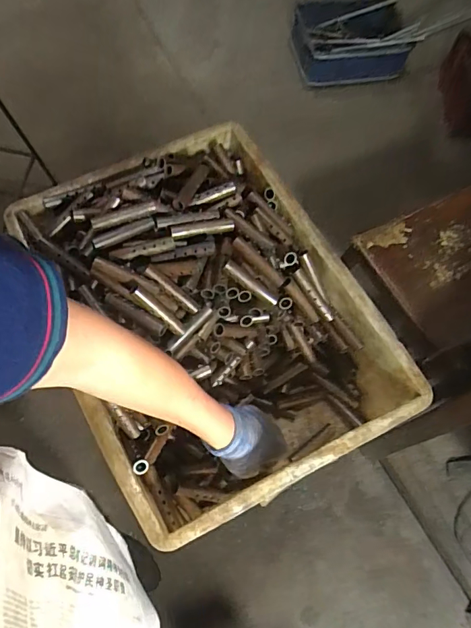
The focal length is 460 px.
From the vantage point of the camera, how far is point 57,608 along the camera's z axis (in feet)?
1.15

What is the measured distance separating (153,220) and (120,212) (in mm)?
39

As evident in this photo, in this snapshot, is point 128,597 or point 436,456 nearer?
point 128,597

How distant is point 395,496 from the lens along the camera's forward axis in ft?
4.10

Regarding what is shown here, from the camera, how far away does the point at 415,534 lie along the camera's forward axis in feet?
3.97

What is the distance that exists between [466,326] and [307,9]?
169.6 centimetres

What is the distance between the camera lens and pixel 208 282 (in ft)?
1.85

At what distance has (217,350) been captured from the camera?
56.9cm

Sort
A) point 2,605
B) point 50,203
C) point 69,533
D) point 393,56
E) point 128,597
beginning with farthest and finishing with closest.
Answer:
1. point 393,56
2. point 50,203
3. point 128,597
4. point 69,533
5. point 2,605

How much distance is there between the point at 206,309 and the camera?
551 mm

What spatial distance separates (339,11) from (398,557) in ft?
6.83

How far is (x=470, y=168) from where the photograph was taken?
1642 mm

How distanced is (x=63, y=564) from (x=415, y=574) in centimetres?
109.8

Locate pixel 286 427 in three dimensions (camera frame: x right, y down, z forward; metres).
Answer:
(0.072, 0.161, 0.650)

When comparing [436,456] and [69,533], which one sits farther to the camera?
[436,456]

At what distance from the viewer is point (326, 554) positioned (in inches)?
46.46

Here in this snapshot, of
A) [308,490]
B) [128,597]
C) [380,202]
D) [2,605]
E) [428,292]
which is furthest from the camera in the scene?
[380,202]

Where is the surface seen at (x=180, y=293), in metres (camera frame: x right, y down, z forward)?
(-0.065, -0.023, 0.539)

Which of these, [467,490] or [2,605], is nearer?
[2,605]

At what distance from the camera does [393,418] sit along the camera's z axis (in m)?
0.50

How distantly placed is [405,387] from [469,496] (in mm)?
936

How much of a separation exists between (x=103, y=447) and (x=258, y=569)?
857 mm

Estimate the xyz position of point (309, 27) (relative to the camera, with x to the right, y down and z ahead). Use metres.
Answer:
(0.311, -1.216, 2.114)
